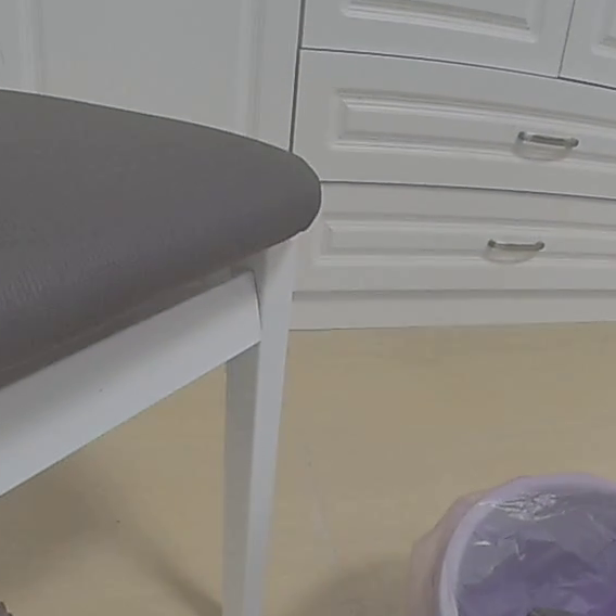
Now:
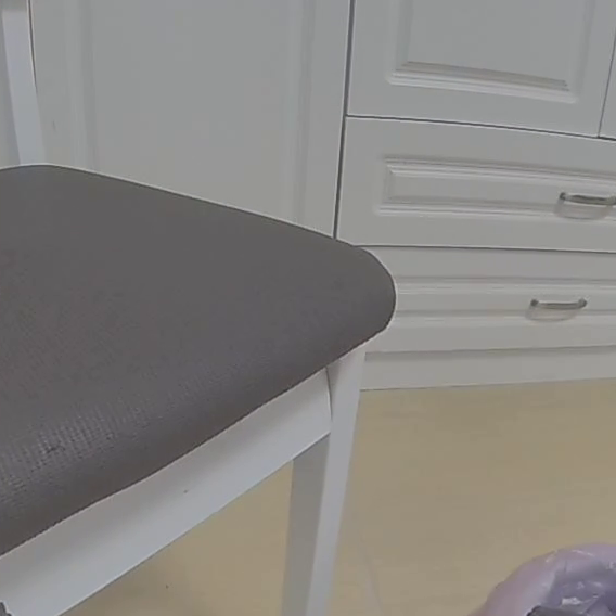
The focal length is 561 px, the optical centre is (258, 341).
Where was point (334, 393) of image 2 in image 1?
[262, 299]
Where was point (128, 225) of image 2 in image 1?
[58, 131]
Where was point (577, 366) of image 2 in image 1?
[533, 309]
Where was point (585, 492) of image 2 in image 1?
[537, 432]
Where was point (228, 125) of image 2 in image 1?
[180, 56]
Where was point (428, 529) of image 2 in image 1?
[380, 464]
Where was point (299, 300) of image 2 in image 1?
[218, 190]
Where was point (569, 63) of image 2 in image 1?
[530, 2]
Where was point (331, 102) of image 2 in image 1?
[285, 34]
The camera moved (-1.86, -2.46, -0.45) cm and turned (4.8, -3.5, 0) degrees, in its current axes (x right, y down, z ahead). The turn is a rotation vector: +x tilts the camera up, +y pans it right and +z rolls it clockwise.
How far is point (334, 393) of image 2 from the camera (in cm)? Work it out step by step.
In image 1: (262, 299)
Lens distortion: small
Corrected for the turn = (262, 299) rotated by (-4.8, 3.5, 0) degrees = (296, 346)
Shift in y = 346 - 393 = -47 px
Pixels from centre = 346 - 341 = 5 px
Depth = (focal length * move down - pixels from centre * move ahead) / shift = (561 * (-2.46) - 5 * (-0.45)) / (-47) = (-1380.06 - (-2.25)) / (-47) = -1377.81 / (-47) = 29.3 cm
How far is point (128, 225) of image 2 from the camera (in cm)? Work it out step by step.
In image 1: (58, 131)
Lens distortion: too large to triangulate
Depth ≈ 30.0 cm
